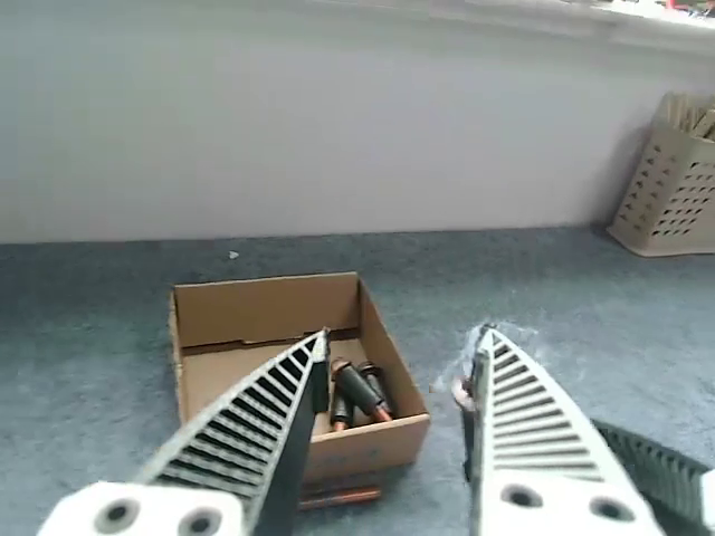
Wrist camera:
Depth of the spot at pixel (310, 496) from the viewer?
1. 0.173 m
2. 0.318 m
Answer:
2.
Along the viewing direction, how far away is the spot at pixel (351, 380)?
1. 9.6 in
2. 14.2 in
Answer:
2.
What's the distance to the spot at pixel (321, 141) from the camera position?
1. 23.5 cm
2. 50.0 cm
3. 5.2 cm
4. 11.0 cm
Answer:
2.
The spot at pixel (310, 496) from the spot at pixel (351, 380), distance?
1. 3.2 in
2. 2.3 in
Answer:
1.
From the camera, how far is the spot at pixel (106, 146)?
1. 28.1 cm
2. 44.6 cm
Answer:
2.
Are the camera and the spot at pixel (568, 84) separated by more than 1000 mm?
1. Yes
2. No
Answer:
2.
